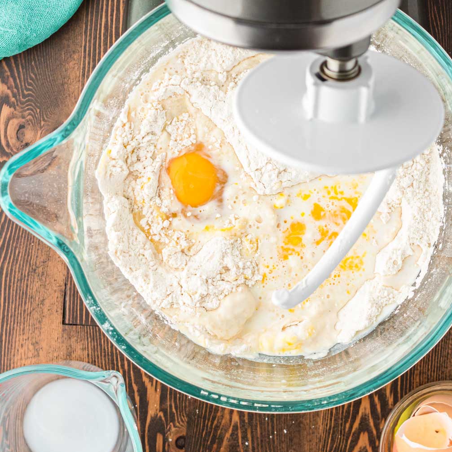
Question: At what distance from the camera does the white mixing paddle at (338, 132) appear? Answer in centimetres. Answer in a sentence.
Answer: The white mixing paddle at (338, 132) sits 45.3 cm from the camera.

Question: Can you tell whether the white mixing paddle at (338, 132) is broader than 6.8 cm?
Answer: Yes.

